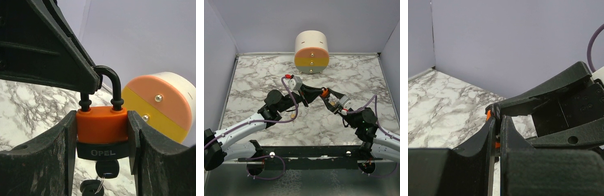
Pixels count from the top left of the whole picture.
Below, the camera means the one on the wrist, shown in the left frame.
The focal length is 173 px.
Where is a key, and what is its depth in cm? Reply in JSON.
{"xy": [107, 167], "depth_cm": 14.7}
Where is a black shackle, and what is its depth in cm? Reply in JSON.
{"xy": [112, 80], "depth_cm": 13.2}
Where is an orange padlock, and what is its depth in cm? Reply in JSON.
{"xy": [101, 125], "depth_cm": 13.4}
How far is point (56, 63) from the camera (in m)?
0.124
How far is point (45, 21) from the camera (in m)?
0.115
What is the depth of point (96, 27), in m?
0.852
